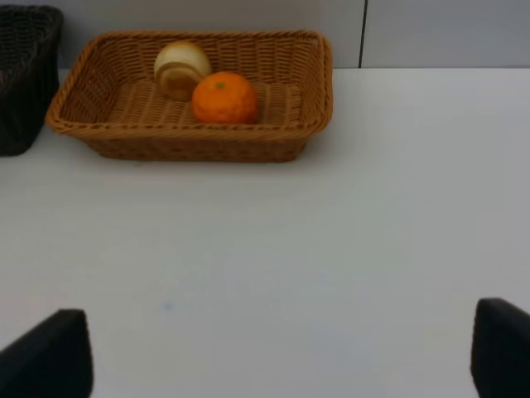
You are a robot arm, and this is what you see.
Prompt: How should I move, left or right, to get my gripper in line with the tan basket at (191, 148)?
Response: left

